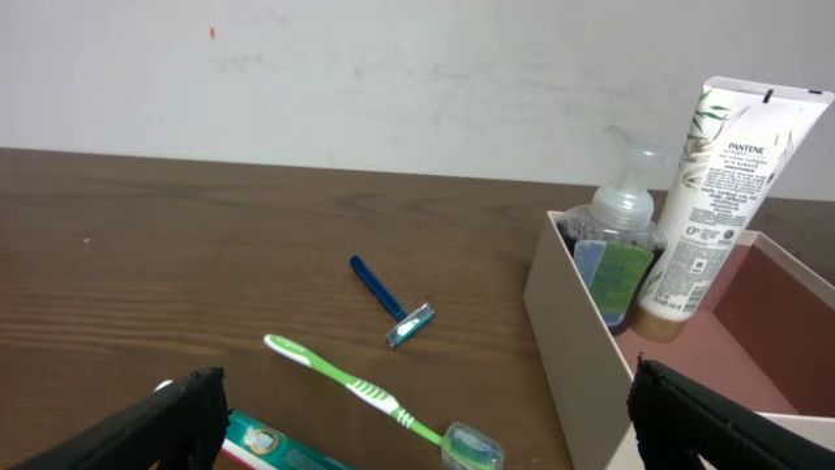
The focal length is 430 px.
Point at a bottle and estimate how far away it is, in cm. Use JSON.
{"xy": [616, 242], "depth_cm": 30.6}
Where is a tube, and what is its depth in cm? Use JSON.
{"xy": [754, 118], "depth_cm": 27.7}
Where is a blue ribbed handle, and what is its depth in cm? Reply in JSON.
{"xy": [381, 293], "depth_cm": 36.9}
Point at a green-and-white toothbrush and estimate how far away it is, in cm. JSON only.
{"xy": [471, 451], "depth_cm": 24.0}
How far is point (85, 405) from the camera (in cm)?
26.0
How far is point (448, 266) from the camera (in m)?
0.428
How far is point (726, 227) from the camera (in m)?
0.304
